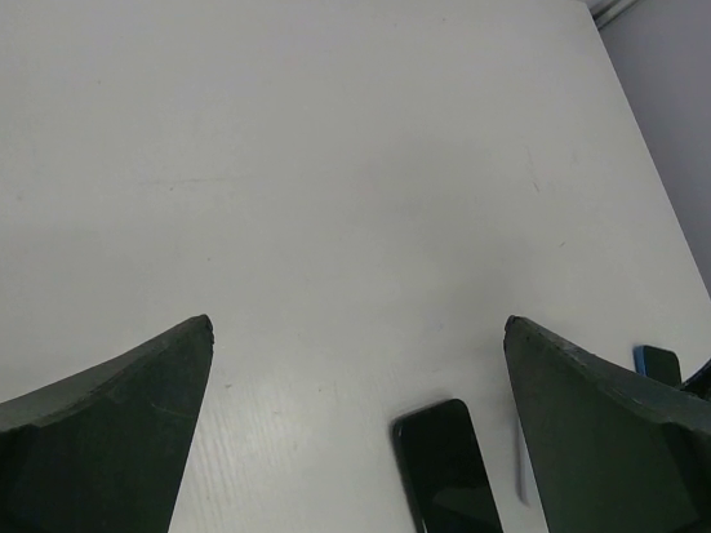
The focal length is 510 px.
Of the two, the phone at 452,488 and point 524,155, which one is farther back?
Point 524,155
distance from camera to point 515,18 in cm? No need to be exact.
Approx. 63 cm
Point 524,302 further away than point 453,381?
Yes
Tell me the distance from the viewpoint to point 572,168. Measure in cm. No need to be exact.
Approx. 59 cm
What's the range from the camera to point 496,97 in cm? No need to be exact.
Approx. 56 cm
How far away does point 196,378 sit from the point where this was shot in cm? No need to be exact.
Approx. 14 cm
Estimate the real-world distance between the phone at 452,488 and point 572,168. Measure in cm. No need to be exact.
Approx. 40 cm
